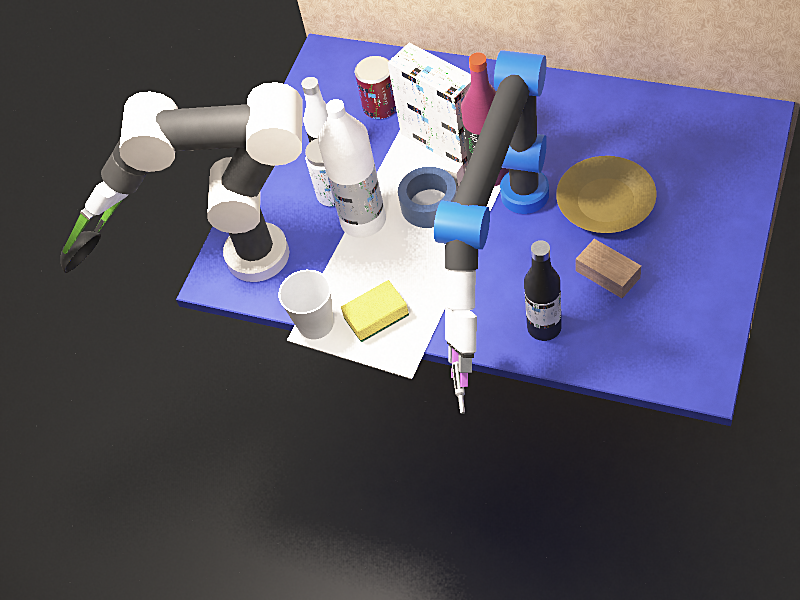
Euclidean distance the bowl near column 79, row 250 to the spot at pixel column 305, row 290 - 0.5m.
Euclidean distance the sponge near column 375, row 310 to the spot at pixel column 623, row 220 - 0.5m.
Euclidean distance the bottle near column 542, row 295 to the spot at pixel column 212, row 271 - 0.7m.
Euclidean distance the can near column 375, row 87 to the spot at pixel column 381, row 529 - 1.1m.
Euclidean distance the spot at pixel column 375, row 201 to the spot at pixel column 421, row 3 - 0.5m.
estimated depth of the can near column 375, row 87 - 2.3m.
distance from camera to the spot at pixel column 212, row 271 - 2.2m.
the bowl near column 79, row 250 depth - 2.2m.
